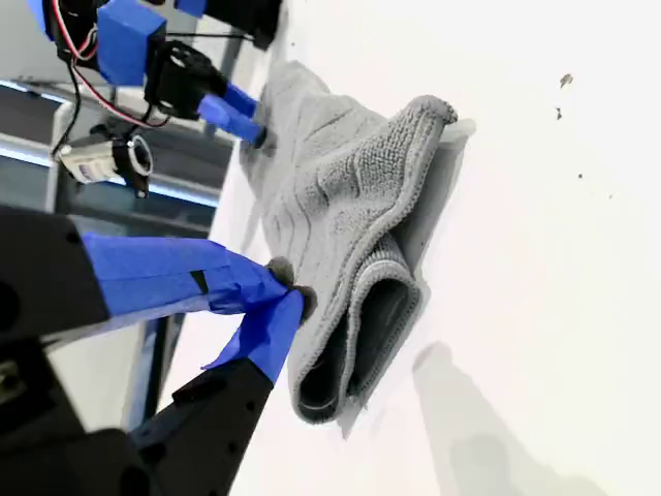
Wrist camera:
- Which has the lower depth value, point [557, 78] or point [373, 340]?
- Point [557, 78].
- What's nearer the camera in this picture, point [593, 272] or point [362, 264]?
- Point [593, 272].
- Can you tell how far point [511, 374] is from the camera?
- Around 12.4 centimeters.
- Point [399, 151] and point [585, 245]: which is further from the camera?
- Point [399, 151].
